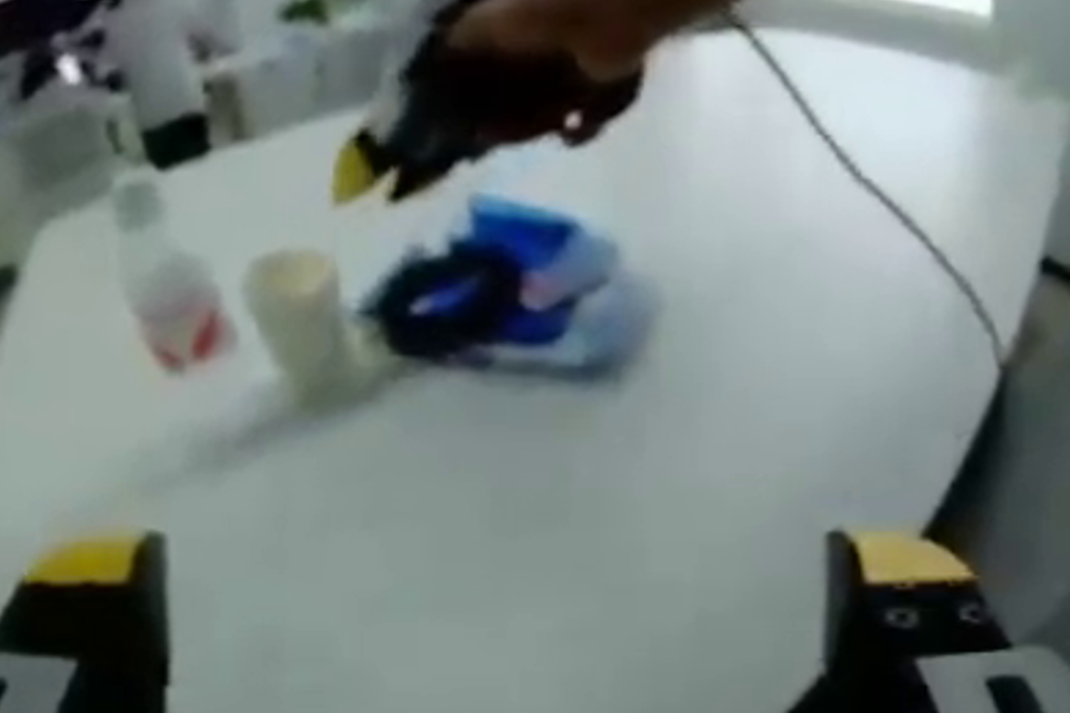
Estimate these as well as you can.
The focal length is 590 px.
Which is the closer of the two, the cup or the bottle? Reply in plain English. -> Comparing the cup with the bottle, the nearer to the camera is the bottle.
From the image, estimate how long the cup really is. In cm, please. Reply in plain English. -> The actual length of the cup is close to 10.2 cm.
